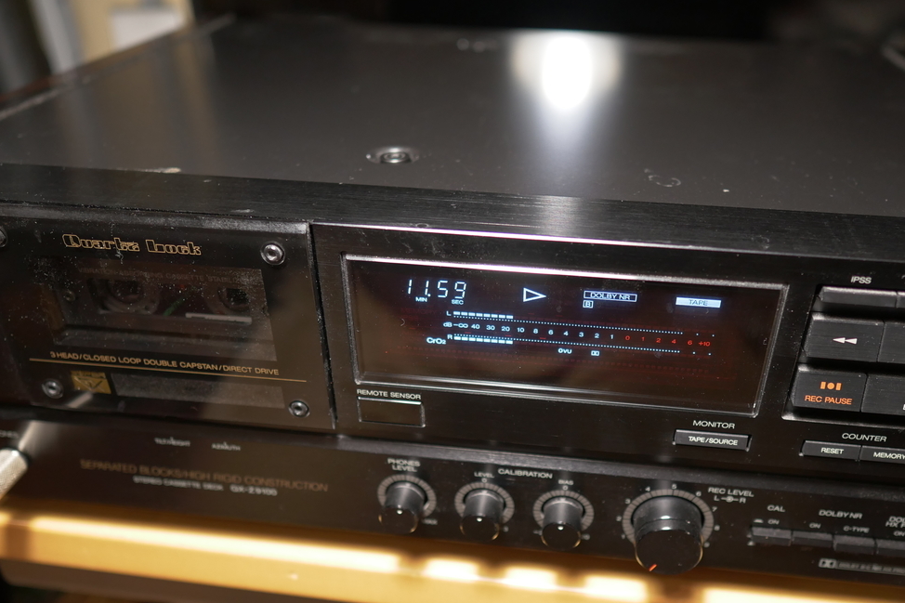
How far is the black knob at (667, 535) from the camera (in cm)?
29.2
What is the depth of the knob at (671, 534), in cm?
29.2
